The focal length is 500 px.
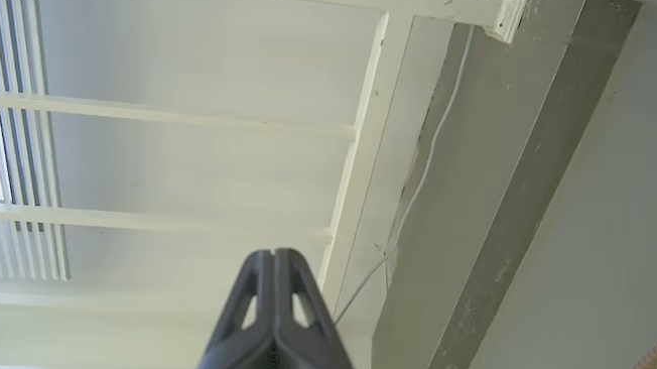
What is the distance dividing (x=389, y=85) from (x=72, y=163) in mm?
664

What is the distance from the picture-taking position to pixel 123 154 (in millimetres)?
991

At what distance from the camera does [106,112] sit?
2.311 ft

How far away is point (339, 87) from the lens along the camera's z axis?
1016 millimetres

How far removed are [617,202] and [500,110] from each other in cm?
20.6

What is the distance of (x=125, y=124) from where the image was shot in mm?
958

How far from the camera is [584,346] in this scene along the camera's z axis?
0.649 m

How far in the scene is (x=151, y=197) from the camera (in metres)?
1.046

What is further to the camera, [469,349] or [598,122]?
[469,349]

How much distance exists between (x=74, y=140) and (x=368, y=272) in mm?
703

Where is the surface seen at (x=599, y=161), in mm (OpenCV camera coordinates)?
(336, -27, 667)

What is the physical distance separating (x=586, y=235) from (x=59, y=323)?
101.3 cm

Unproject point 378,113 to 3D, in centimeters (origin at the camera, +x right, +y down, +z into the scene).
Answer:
(7.5, -10.7, 78.0)

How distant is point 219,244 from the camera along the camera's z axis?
1115 mm

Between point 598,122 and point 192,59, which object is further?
point 192,59

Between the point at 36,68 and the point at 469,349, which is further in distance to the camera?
the point at 469,349

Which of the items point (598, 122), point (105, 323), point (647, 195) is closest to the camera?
point (647, 195)

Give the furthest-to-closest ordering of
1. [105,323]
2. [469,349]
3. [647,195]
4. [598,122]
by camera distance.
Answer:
[105,323], [469,349], [598,122], [647,195]

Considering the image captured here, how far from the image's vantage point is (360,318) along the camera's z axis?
1.153 metres

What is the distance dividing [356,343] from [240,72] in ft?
2.191

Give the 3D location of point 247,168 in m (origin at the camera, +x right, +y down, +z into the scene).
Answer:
(-0.173, -0.034, 1.060)

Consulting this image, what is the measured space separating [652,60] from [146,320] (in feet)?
3.262

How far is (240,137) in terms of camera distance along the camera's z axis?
1022mm
